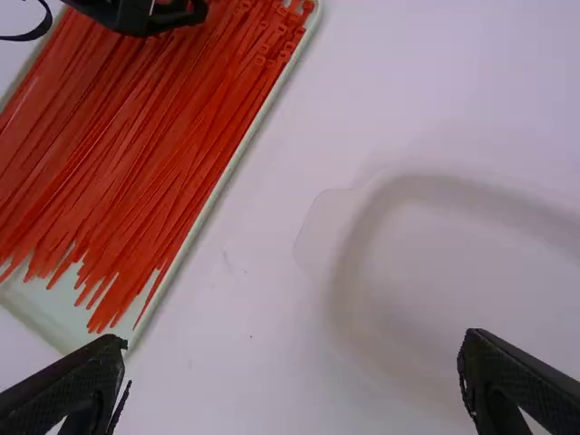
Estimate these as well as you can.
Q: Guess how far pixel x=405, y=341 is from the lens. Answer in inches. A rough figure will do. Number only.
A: 9
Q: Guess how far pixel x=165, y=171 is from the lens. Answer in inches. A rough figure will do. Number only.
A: 12
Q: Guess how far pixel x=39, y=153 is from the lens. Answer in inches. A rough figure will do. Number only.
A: 13
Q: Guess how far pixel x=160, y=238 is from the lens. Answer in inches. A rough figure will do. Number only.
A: 11
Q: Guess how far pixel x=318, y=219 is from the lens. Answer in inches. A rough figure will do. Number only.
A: 9
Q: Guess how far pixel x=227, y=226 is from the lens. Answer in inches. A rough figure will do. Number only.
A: 11
